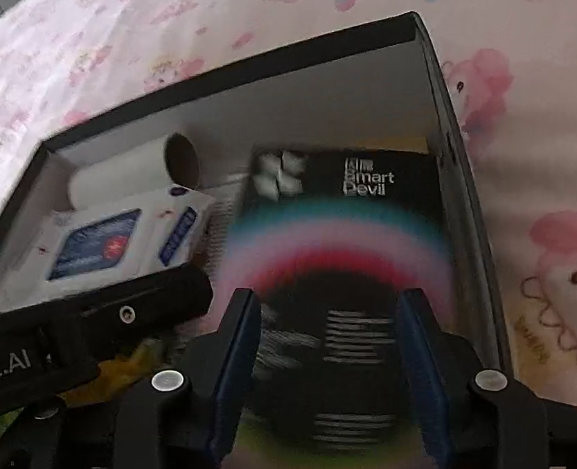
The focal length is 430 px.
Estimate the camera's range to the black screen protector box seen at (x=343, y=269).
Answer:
7.2 inches
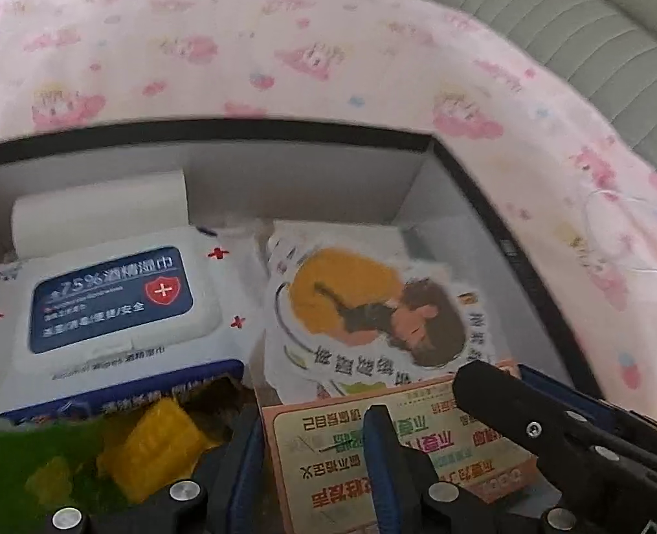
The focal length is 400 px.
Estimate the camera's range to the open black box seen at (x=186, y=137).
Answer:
7.9 inches
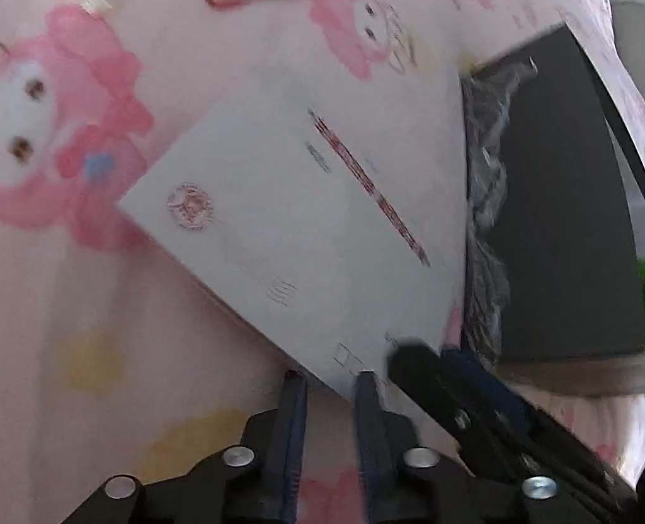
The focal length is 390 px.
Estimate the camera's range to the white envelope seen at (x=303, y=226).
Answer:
5.3 inches
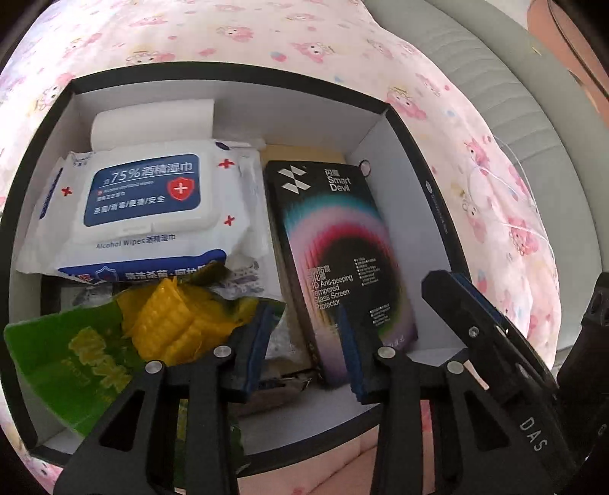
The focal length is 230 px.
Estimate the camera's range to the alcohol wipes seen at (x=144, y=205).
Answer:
3.8 inches
